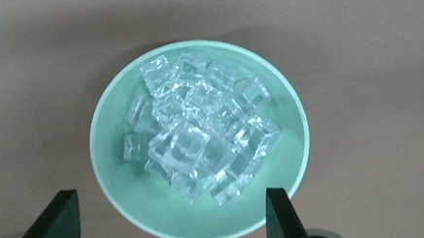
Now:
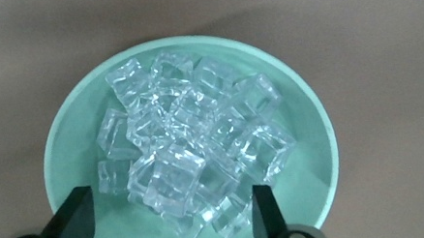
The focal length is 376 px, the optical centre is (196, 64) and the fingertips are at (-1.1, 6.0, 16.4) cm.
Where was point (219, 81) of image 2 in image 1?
[224, 79]
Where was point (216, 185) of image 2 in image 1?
[215, 159]
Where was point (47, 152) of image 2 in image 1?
[94, 122]
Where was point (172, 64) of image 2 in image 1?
[190, 63]
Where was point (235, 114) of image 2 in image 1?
[235, 105]
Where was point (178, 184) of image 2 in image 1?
[189, 150]
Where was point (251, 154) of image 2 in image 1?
[244, 139]
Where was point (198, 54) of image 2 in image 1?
[210, 57]
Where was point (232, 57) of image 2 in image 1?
[236, 61]
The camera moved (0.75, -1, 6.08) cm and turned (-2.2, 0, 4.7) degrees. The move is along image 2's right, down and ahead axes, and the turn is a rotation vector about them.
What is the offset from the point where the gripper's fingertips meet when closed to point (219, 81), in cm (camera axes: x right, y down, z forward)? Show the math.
Match in image 1: (224, 79)
Lens distortion: small
With the camera's turn undone = (224, 79) rotated by (2.2, 0, -4.7) degrees = (225, 62)
Shift in y = 62 - 81 = -19 px
Pixels from centre = 62 - 64 = -2 px
Depth = (focal length × move down - pixels from centre × move ahead) / shift = (376 × (-1) - (-2) × 6.08) / (-19) = (-376 - (-12.16)) / (-19) = -363.84 / (-19) = 19.1 cm
Right of the camera = (x - centre x) × depth / focal length = (219 - 196) × 19.1 / 376 = 1.2 cm
Down from the camera = (y - centre y) × depth / focal length = (81 - 64) × 19.1 / 376 = 0.9 cm
From the fingertips = (right, down, depth) - fingertips = (1.2, 0.9, 19.1) - (-1.1, 6.0, 16.4) = (2.3, -5.1, 2.7) cm
Would closing now pinch that exact spot? no
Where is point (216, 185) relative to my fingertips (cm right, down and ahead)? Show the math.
Match in image 1: (215, 159)
Lens distortion: small
With the camera's turn undone = (215, 159) rotated by (2.2, 0, -4.7) degrees = (222, 142)
Shift in y = 142 - 185 = -43 px
Pixels from centre = 142 - 64 = 78 px
Depth = (focal length × move down - pixels from centre × move ahead) / shift = (376 × (-1) - 78 × 6.08) / (-43) = (-376 - 474.24) / (-43) = -850.24 / (-43) = 19.8 cm
Right of the camera = (x - centre x) × depth / focal length = (216 - 196) × 19.8 / 376 = 1.1 cm
Down from the camera = (y - centre y) × depth / focal length = (185 - 64) × 19.8 / 376 = 6.4 cm
From the fingertips = (right, down, depth) - fingertips = (1.1, 6.4, 19.8) - (-1.1, 6.0, 16.4) = (2.2, 0.4, 3.4) cm
Would closing now pinch that exact spot? no
